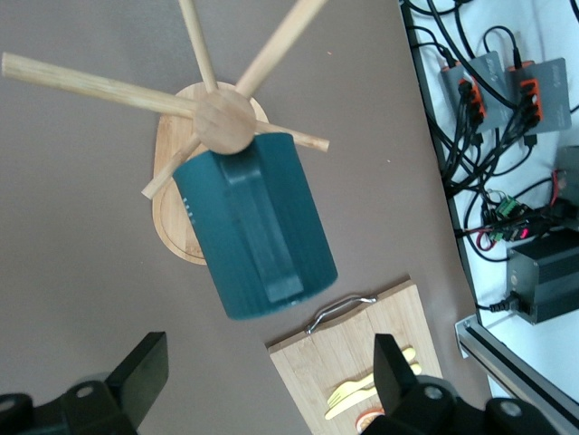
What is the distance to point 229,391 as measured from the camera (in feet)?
1.72

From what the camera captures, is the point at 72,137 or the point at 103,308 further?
the point at 103,308

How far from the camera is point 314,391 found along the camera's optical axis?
541 millimetres

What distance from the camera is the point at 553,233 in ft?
1.81

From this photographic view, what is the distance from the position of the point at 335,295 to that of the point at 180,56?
1.203ft

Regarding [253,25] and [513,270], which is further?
[513,270]

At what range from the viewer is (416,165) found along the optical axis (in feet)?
1.56

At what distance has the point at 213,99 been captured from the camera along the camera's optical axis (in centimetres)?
13.1

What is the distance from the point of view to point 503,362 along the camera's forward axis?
50.4cm

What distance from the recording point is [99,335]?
0.45m

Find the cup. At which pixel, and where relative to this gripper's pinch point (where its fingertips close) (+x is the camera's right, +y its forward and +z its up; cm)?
(256,223), offset (-0.8, 1.3, 6.1)

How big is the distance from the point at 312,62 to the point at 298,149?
0.10m

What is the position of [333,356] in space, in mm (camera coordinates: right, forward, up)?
(62, 527, -203)

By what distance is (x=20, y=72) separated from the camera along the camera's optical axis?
5.46 inches

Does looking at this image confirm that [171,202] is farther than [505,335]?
No

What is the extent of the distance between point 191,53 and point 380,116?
0.779 ft

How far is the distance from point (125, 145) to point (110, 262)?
14.4 cm

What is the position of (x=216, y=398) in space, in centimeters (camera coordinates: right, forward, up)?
(-11.3, 52.3, -26.5)
